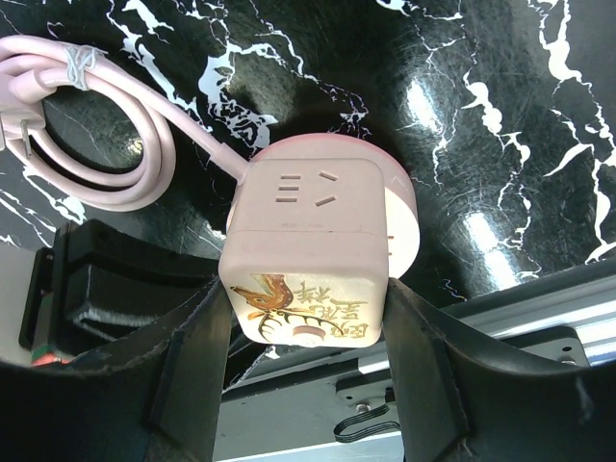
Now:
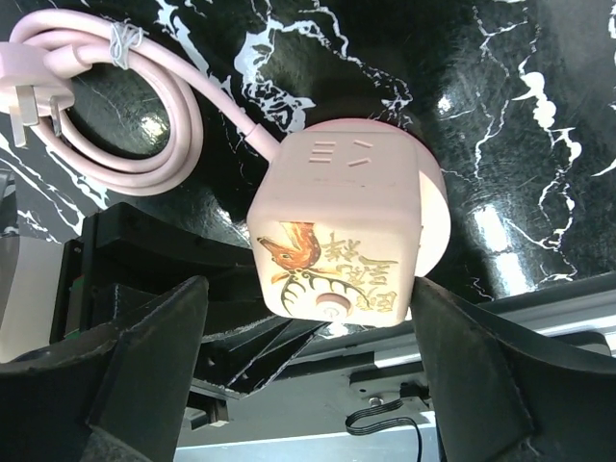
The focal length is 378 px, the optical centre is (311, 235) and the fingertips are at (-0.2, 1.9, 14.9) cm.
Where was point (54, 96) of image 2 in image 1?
[24, 120]
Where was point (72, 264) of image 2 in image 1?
[44, 269]
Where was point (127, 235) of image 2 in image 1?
[99, 248]
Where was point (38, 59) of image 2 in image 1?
[4, 85]
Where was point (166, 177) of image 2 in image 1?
[140, 195]
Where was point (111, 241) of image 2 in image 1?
[83, 254]
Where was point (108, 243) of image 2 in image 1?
[80, 256]
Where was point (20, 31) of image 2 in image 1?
out of view
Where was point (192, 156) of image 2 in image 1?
[164, 176]
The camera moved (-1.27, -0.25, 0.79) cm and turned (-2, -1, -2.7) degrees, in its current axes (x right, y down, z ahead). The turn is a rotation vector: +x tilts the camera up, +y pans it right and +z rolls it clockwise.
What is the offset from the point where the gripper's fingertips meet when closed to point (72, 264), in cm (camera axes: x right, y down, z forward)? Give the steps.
Same point in image 1: (44, 269)
Lens distortion: too large to triangulate
Depth: about 15.1 cm
Right of the camera: about -9.7 cm
Down from the camera: about 1.2 cm
From the fingertips = (right, down, depth) - fingertips = (-9.7, 1.2, 15.1) - (-0.2, 1.9, 14.9) = (-9.5, -0.7, 0.2) cm
Between the fingers? no
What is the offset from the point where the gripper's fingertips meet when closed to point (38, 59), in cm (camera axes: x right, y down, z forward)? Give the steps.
Same point in image 1: (4, 85)
Lens distortion: small, but the point shifts too little to triangulate reliably
Depth: about 16.5 cm
Right of the camera: about -12.1 cm
Down from the camera: about -7.8 cm
From the fingertips = (right, down, depth) - fingertips = (-12.1, -7.8, 16.5) - (-0.2, 1.9, 14.9) = (-11.9, -9.7, 1.6) cm
Between the fingers? no
